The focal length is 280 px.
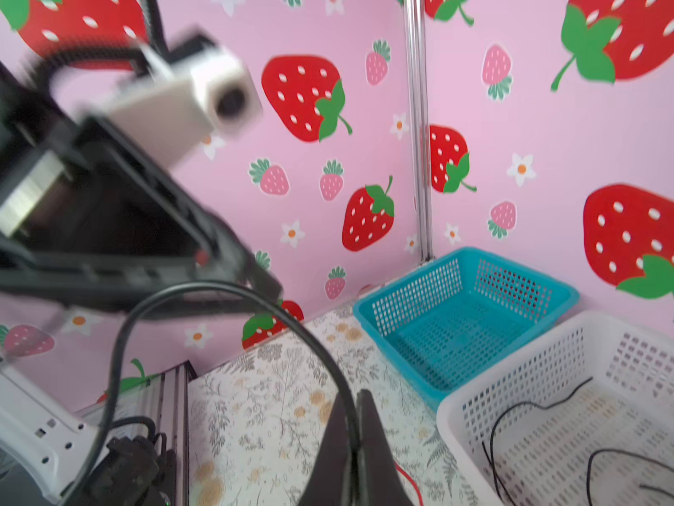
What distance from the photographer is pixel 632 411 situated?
15.47 inches

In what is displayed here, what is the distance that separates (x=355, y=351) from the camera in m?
0.618

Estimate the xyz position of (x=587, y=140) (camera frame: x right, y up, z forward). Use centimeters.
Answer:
(42.3, 17.7, 44.5)

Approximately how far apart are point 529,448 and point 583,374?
0.527 ft

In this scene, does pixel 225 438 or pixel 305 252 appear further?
pixel 305 252

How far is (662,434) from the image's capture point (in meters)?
0.363

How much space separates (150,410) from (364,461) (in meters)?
0.701

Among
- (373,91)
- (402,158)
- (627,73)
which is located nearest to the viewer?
(627,73)

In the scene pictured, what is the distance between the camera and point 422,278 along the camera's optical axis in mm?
637

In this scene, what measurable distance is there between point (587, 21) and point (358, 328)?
656 mm

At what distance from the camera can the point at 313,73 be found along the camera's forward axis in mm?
611

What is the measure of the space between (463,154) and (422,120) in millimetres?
148

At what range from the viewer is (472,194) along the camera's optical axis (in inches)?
27.11

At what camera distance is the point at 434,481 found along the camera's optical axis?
39.0 cm

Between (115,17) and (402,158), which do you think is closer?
(115,17)

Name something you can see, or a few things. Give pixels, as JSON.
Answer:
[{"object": "black cable", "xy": [199, 286]}]

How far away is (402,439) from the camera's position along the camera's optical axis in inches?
17.49

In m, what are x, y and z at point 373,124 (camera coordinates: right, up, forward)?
(0.095, 0.305, 0.708)
